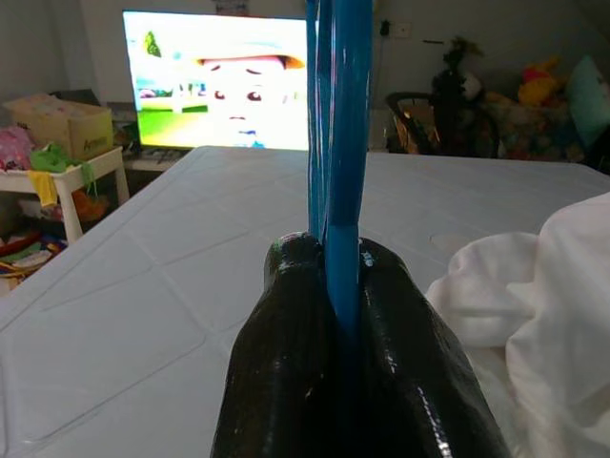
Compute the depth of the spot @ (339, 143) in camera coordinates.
About 70 mm
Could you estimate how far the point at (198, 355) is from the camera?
About 261 mm
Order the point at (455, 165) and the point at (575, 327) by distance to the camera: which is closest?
The point at (575, 327)
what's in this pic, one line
A black gripper with a blue strip between its fingers above a white table, with a TV playing a cartoon and household clutter in the background.
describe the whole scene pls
A black two-finger gripper is over a large white tabletop in a dim room, with white fabric bunched up at the right. Behind the table a bright TV shows a cartoon face, and to the left a small white table holds a cardboard box and colorful items. At the back right there's a dark chair and a pile of soft things, including a yellow and red plush toy.
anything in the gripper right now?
Yes, a shiny translucent blue strip is pinched between the two black fingers.
